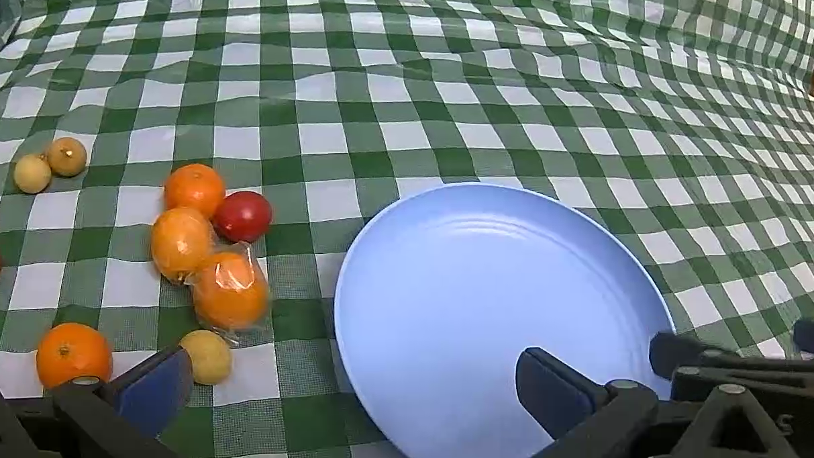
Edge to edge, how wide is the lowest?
About 38 mm
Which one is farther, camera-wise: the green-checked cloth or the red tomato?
The green-checked cloth
